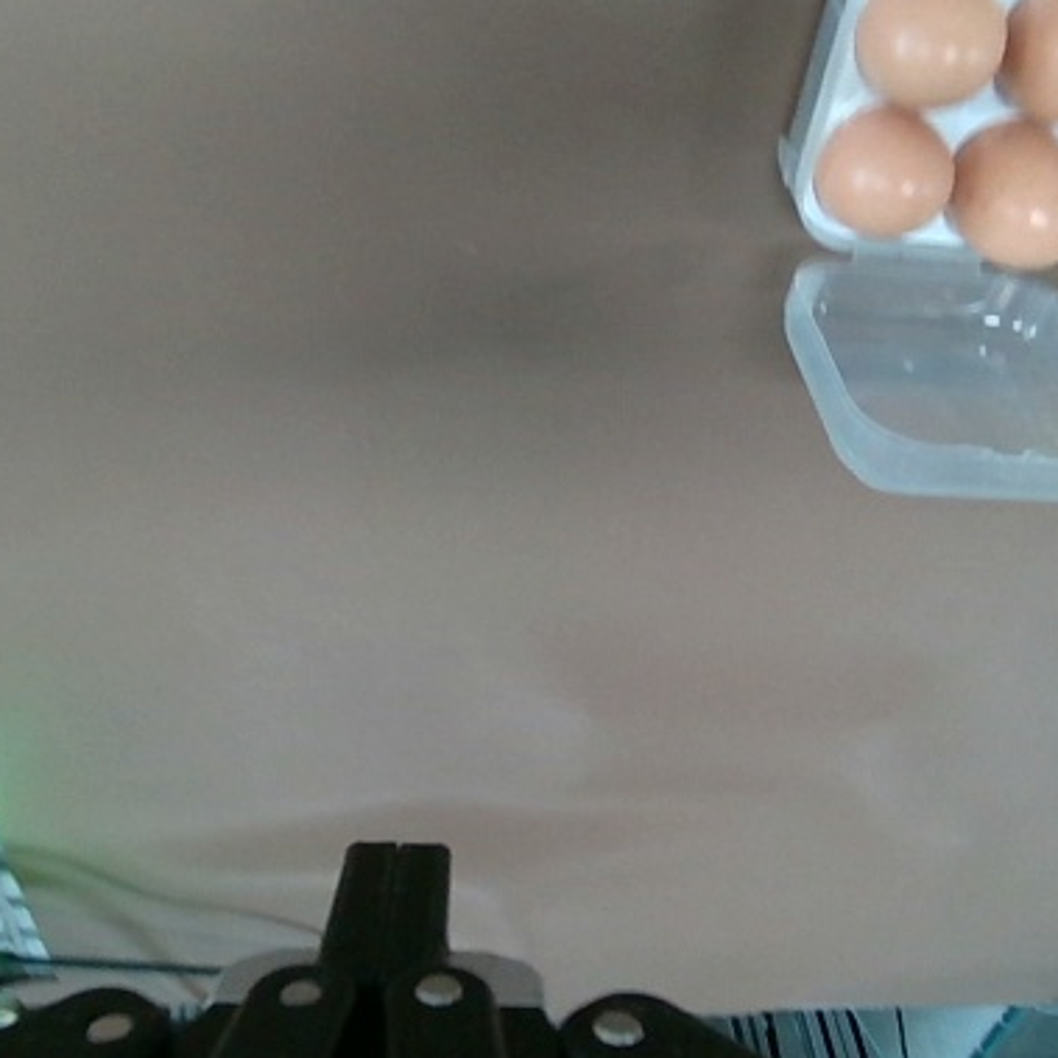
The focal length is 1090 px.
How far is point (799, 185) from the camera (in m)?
0.38
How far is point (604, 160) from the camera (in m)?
0.40
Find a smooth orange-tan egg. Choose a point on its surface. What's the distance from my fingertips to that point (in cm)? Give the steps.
Where the fingertips would meet: at (395, 906), depth ≈ 16.4 cm
Smooth orange-tan egg: at (930, 40), depth ≈ 32.4 cm
Forward = object depth − fingertip depth = 32.4 − 16.4 = 16.0 cm
Right of the fingertips ≈ 15.1 cm
Down from the fingertips ≈ -20.0 cm
Straight-line distance = √(forward² + right² + down²) = √(16.0² + 15.1² + (-20.0)²) = 29.7 cm
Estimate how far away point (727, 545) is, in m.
0.51
